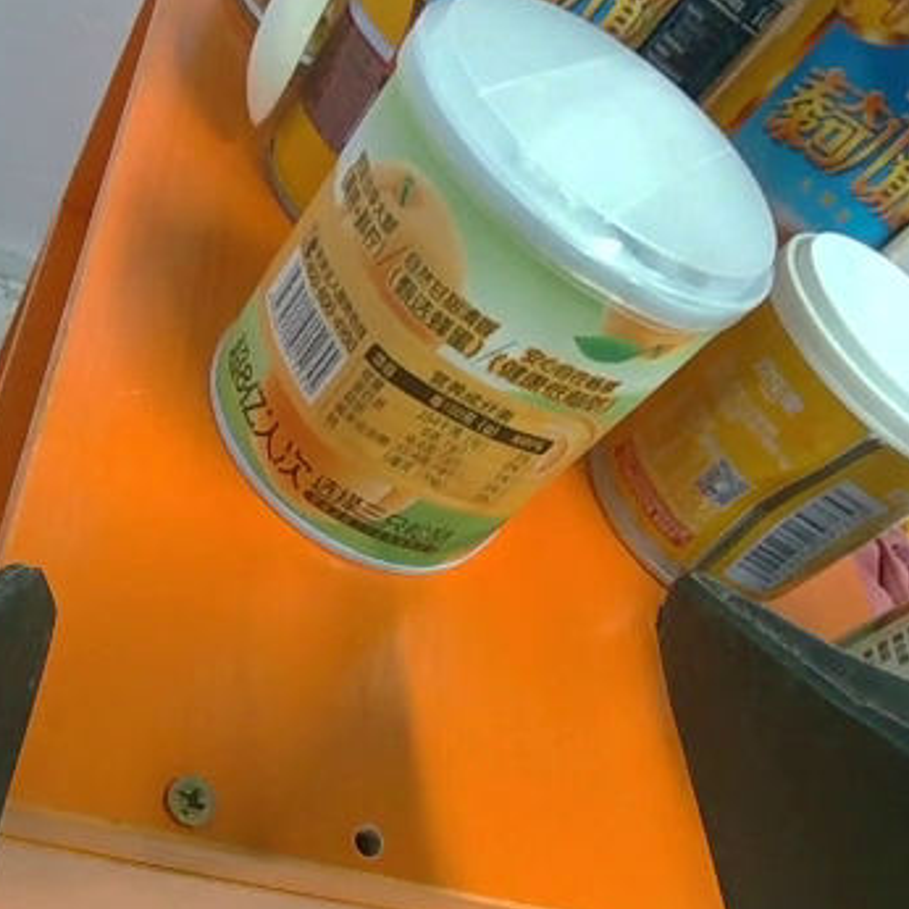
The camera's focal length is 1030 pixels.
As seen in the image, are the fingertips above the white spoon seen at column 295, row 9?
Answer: No.
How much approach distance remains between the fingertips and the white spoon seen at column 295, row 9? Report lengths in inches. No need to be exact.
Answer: Something like 6 in.
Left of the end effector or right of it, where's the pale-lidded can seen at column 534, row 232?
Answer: Right, no doubt.
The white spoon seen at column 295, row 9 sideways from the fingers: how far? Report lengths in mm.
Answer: Something like 13 mm left.
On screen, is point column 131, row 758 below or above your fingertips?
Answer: Point column 131, row 758 appears below the fingertips in the 2D image.
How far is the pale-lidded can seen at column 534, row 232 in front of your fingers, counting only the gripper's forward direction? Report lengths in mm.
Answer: 40 mm.
